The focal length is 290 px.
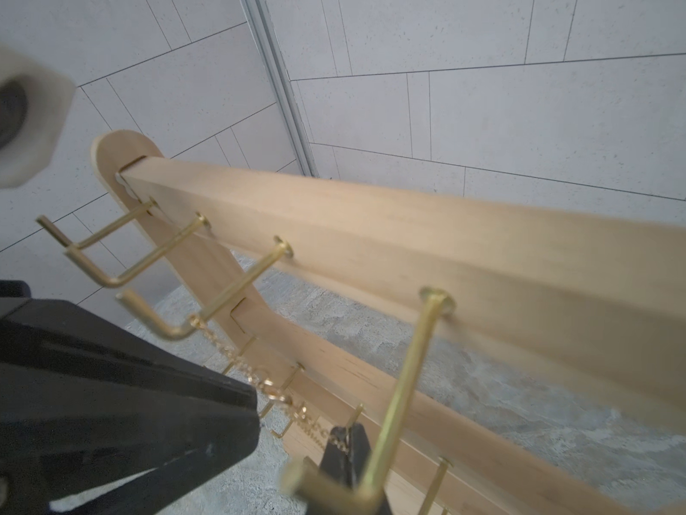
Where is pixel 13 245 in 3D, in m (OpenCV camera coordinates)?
(-0.510, -0.018, 0.451)

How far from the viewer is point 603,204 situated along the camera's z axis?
353 mm

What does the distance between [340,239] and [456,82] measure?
17.08 inches

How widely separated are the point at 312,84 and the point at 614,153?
0.498 m

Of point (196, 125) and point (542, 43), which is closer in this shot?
point (542, 43)

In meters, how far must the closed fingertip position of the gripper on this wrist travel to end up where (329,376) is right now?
0.046

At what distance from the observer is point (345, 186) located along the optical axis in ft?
0.210

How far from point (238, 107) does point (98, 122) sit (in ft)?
0.771

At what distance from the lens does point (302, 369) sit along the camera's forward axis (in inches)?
6.04

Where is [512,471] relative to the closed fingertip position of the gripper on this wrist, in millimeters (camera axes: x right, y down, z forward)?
(56, 12, 2)

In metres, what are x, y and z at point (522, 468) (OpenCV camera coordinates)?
(0.061, 0.067, 0.094)

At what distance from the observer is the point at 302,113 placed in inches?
26.12

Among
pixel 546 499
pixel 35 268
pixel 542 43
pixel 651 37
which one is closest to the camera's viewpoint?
pixel 546 499

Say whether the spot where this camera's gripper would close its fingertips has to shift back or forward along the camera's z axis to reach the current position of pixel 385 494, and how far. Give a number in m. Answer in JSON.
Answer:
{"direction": "back", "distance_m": 0.032}

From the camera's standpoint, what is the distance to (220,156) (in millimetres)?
612

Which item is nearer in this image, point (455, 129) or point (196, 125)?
point (455, 129)

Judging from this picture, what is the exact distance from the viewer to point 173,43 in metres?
0.512

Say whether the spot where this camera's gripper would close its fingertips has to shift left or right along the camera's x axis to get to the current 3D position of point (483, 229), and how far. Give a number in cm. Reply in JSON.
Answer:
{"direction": "right", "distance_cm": 2.0}

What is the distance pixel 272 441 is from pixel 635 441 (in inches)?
13.05

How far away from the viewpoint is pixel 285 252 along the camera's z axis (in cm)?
7.2

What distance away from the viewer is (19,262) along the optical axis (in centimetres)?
46.0

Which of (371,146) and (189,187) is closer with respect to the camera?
(189,187)

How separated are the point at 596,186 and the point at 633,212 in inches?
1.83

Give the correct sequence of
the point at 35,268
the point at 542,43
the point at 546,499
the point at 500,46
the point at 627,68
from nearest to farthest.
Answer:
the point at 546,499
the point at 627,68
the point at 542,43
the point at 500,46
the point at 35,268

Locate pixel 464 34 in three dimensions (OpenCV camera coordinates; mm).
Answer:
(149, -252, 364)

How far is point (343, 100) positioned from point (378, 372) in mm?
538

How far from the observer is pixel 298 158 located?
0.732 meters
